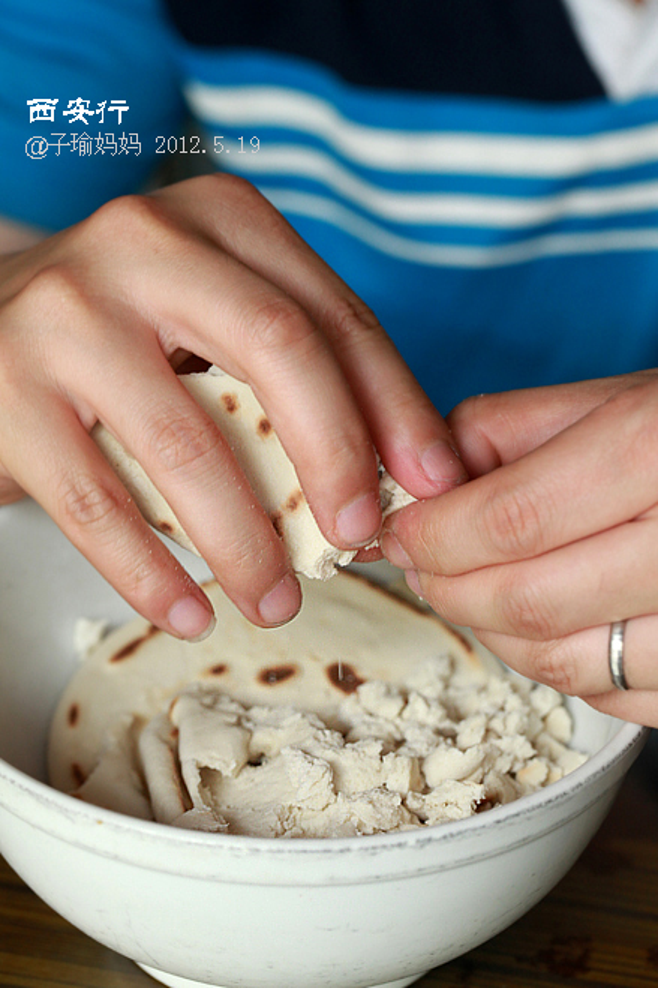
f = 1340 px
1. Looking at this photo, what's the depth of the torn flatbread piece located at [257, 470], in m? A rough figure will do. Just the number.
0.36
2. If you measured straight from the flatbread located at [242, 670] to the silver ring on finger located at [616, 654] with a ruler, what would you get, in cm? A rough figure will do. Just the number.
12
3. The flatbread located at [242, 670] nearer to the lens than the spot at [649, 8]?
yes
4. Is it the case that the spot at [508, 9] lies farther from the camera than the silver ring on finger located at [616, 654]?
yes
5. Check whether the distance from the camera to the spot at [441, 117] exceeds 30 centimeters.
yes
